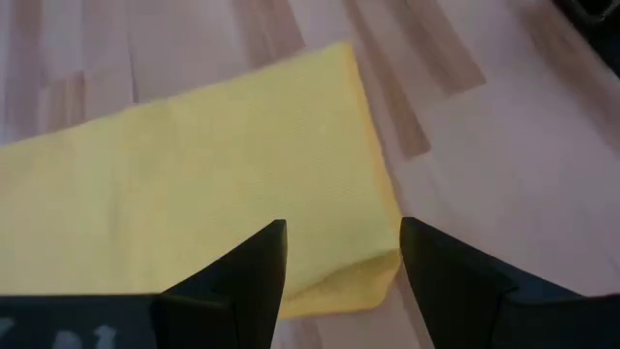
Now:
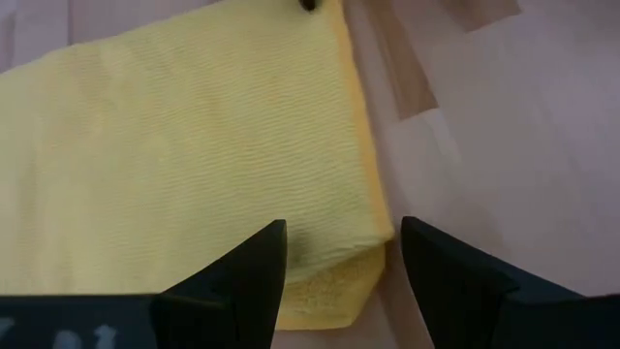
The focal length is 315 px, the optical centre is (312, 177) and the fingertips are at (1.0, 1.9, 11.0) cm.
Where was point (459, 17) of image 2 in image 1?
[444, 86]
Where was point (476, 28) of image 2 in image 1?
[454, 94]
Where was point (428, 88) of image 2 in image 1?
[424, 137]
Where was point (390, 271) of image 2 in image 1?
[403, 268]
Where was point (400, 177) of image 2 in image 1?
[407, 202]
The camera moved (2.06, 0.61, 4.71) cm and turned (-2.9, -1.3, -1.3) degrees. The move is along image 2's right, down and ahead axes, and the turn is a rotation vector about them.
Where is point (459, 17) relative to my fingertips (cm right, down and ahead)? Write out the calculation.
In image 1: (444, 86)
Lens distortion: small
Corrected for the turn = (444, 86) rotated by (2.9, 1.3, 1.3) degrees = (457, 71)
Shift in y = 71 - 17 = 54 px
Pixels from centre = 71 - 177 = -106 px
Depth = (focal length * move down - pixels from centre * move ahead) / shift = (315 * 0.61 - (-106) * 4.71) / 54 = (192.15 - (-499.26)) / 54 = 691.41 / 54 = 12.8 cm
Right of the camera ≈ 6.1 cm
Down from the camera ≈ -6.6 cm
From the fingertips = (right, down, depth) - fingertips = (6.1, -6.6, 12.8) - (1.0, 1.9, 11.0) = (5.1, -8.5, 1.8) cm
Would closing now pinch that exact spot? no
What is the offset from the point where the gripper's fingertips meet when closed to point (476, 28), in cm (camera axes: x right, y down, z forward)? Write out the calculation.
In image 1: (454, 94)
Lens distortion: small
Corrected for the turn = (454, 94) rotated by (2.9, 1.3, 1.3) degrees = (467, 79)
Shift in y = 79 - 28 = 51 px
Pixels from centre = 79 - 177 = -98 px
Depth = (focal length * move down - pixels from centre * move ahead) / shift = (315 * 0.61 - (-98) * 4.71) / 51 = (192.15 - (-461.58)) / 51 = 653.73 / 51 = 12.8 cm
Right of the camera = (x - centre x) * depth / focal length = (476 - 312) * 12.8 / 315 = 6.7 cm
Down from the camera = (y - centre y) * depth / focal length = (28 - 177) * 12.8 / 315 = -6.1 cm
From the fingertips = (right, down, depth) - fingertips = (6.7, -6.1, 12.8) - (1.0, 1.9, 11.0) = (5.7, -8.0, 1.8) cm
Would closing now pinch that exact spot? no
